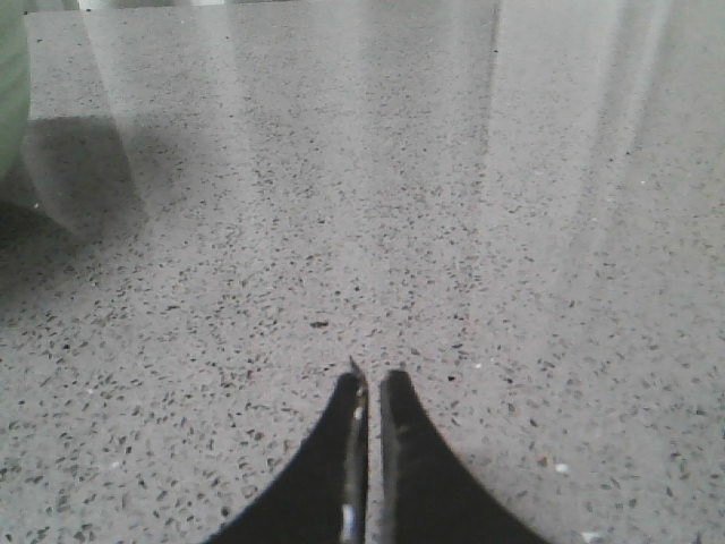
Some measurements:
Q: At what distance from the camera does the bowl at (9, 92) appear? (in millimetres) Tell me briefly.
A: The bowl at (9, 92) sits 210 millimetres from the camera.
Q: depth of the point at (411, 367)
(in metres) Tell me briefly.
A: The estimated depth of the point at (411, 367) from the camera is 0.175 metres.
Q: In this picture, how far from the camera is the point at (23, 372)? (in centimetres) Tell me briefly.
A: From the lens, the point at (23, 372) is about 17.8 centimetres away.
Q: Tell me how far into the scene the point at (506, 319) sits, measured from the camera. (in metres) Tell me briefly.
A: The camera sees the point at (506, 319) at a depth of 0.191 metres.
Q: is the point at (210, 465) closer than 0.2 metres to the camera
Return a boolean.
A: true
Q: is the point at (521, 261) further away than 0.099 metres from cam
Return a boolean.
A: true
